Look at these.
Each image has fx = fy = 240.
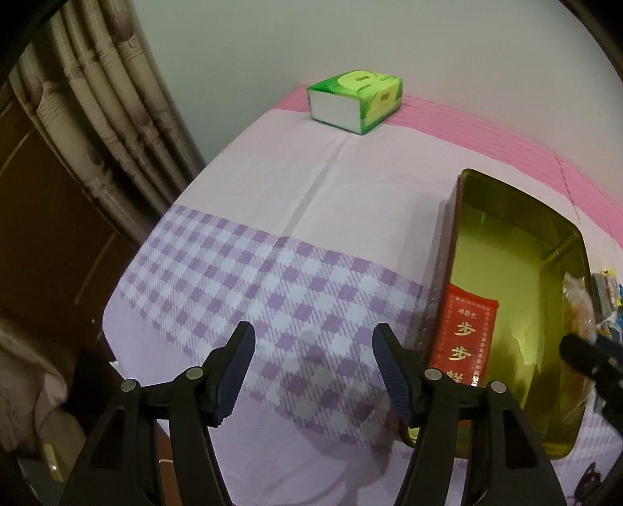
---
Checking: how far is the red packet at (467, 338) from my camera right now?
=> 15 centimeters
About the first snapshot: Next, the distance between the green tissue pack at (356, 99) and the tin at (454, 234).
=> 22 centimeters
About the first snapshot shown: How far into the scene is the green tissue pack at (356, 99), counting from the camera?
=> 25 centimeters
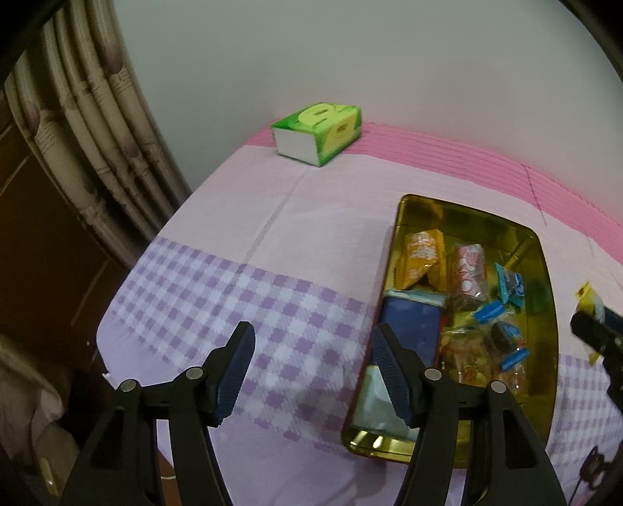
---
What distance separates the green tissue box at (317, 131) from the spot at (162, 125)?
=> 73 centimeters
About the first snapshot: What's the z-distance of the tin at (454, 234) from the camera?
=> 15 centimeters
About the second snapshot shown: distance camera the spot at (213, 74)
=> 44 centimeters
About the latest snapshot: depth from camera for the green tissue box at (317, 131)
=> 31 centimeters
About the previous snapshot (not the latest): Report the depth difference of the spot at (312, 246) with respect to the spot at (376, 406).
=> 7 centimeters
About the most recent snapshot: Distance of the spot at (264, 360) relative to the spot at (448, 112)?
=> 50 centimeters
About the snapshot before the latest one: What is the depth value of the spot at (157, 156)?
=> 65 centimeters
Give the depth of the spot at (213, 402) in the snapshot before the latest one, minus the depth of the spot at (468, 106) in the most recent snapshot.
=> -24 centimeters
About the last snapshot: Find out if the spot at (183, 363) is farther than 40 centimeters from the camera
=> No
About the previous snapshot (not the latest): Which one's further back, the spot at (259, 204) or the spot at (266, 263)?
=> The spot at (259, 204)
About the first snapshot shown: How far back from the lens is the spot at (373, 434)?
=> 13 centimeters
